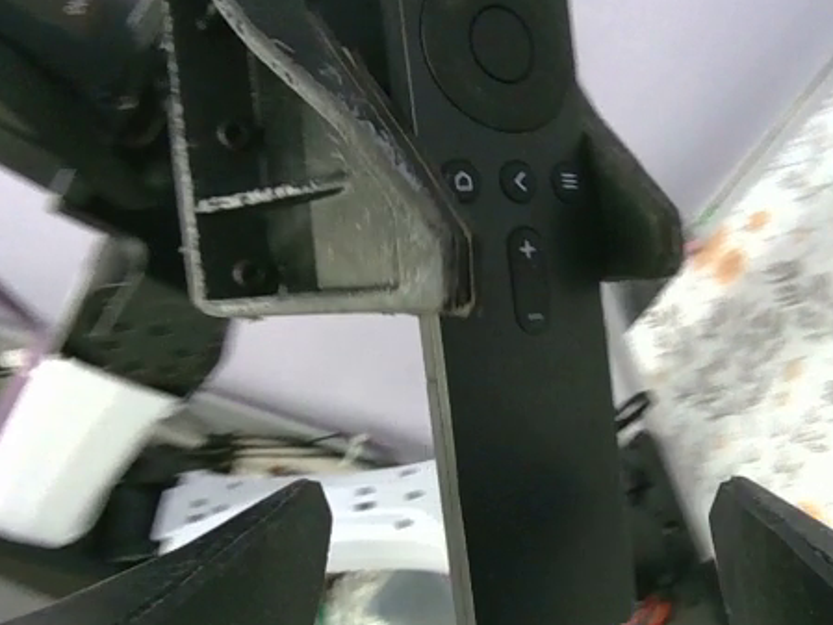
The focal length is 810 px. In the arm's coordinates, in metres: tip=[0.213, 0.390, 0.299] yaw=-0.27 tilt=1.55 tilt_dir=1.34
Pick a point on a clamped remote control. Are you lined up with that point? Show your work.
Clamped remote control: at (485, 93)
Going straight down, the gripper lands at: (519, 493)
Gap right in the picture ~ 0.033 m (as if seen from straight overhead; perspective puts the point's pixel left of the landing spot)
Gap up in the picture ~ 0.059 m
Picture right, in the arm's axes = (cos(yaw), sin(yaw)) = (cos(-0.27), sin(-0.27)) = (0.964, -0.267)
Picture up, in the arm's axes = (-sin(yaw), cos(yaw)) = (0.267, 0.964)
Move = gap right * picture right + gap up * picture up = 0.033 * (0.964, -0.267) + 0.059 * (0.267, 0.964) = (0.048, 0.048) m
Target = tip + move = (0.213, 0.390) + (0.048, 0.048) = (0.261, 0.438) m
Length of the move = sqrt(0.048**2 + 0.048**2) = 0.068 m
Lined up (within 0.02 m)? 0.068 >= 0.02, so no
